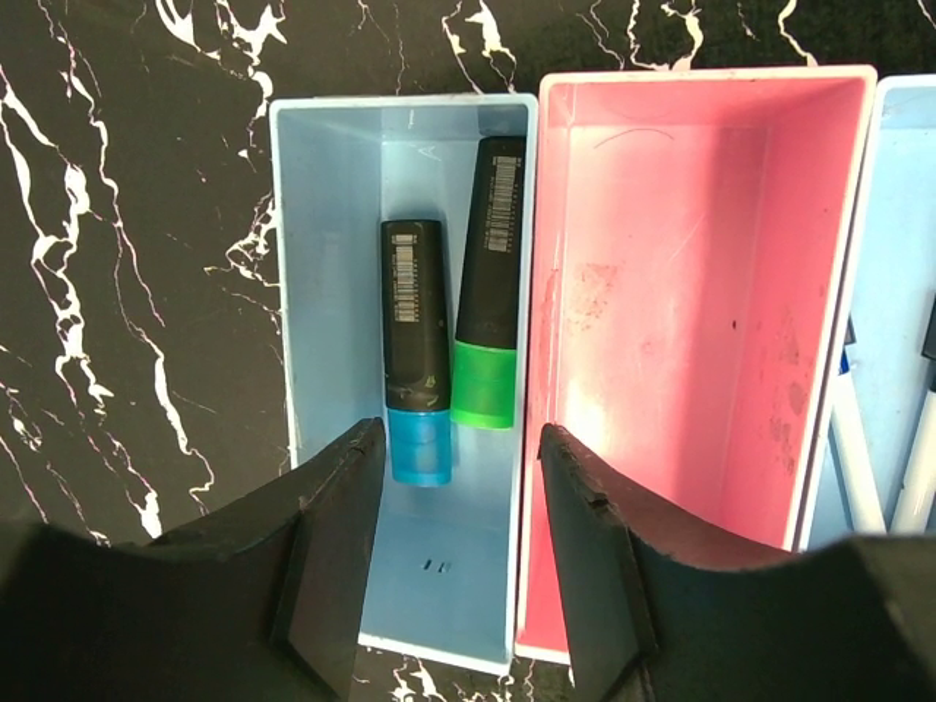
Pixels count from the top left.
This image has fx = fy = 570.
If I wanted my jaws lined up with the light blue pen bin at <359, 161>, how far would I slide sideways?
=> Left: 0.039 m
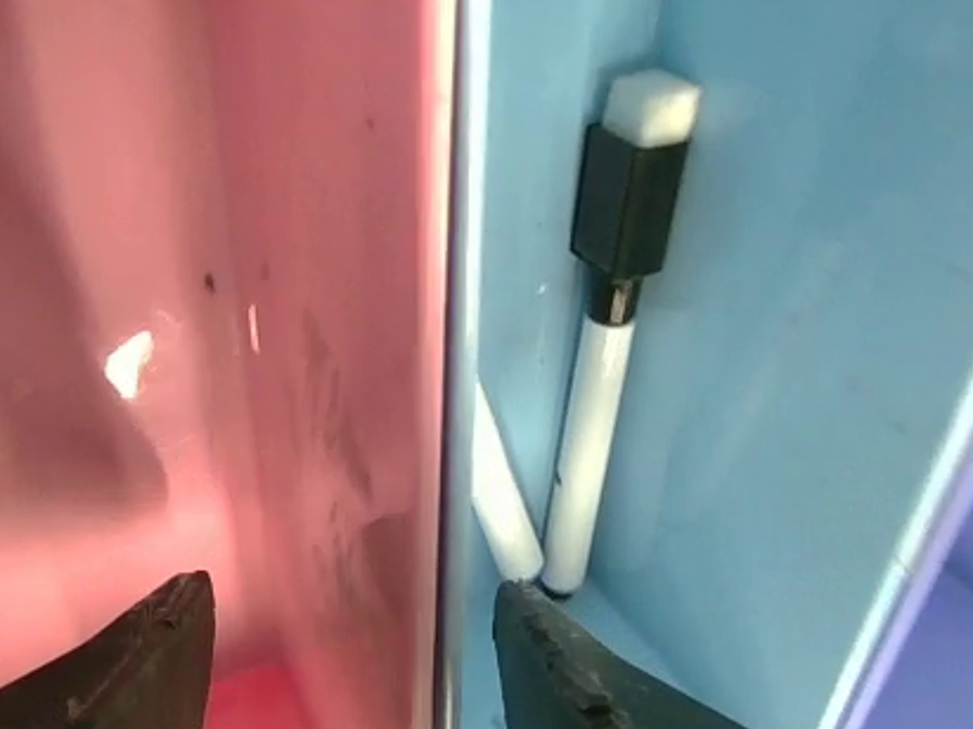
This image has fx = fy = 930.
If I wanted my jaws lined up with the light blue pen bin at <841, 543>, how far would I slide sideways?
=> Right: 0.072 m
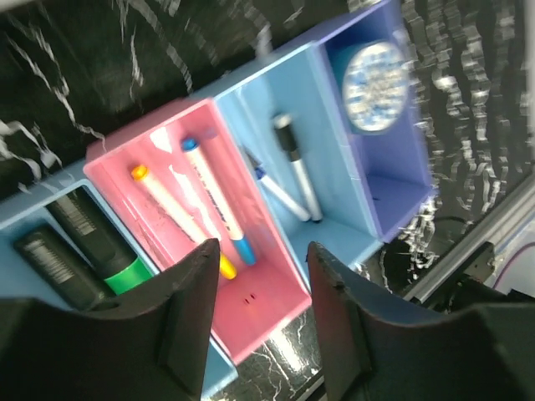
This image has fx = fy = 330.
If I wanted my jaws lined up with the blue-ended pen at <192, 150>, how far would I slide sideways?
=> Left: 0.054 m
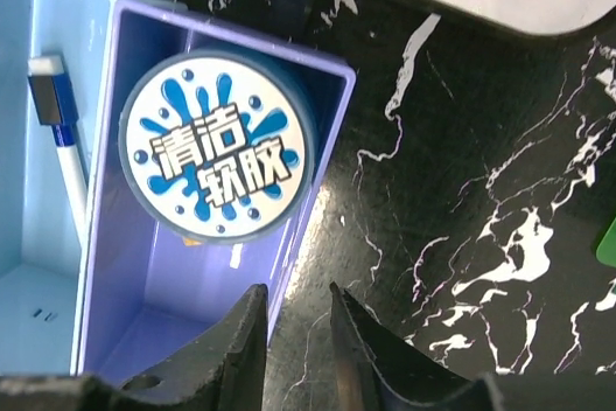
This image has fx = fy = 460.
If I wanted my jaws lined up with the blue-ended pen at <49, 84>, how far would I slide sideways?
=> Left: 0.111 m
